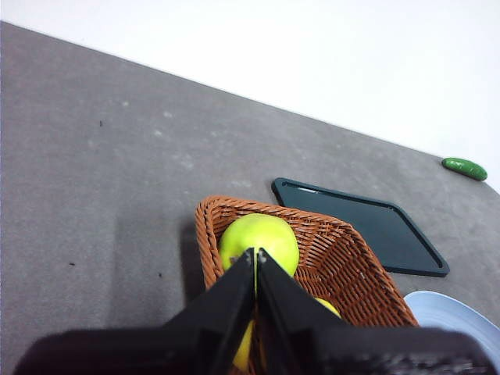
The vertical component of the basket at (343,273)'s offset from the gripper axis, in the wrist image, is 15 centimeters down.
The off-center distance of the basket at (343,273) from the gripper centerline is 10 centimeters right.
Measured along the approach axis, the fingertips are short of the basket at (343,273) by 21 centimeters.
